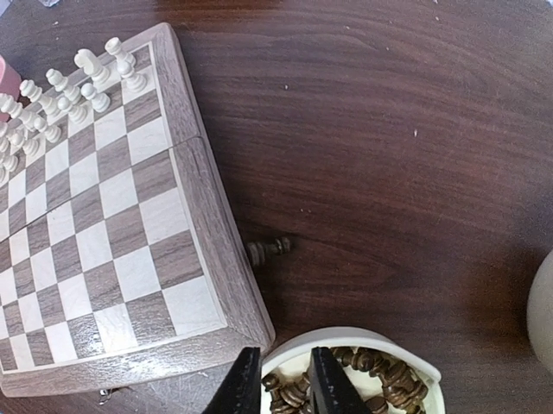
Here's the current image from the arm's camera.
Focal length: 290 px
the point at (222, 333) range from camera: 0.157 meters.
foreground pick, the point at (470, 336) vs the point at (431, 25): The point at (470, 336).
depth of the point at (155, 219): 0.177 meters.
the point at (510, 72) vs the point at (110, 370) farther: The point at (510, 72).
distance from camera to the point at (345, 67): 0.221 meters.
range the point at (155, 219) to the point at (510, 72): 0.343 meters.
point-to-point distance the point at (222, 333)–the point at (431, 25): 0.323 meters.
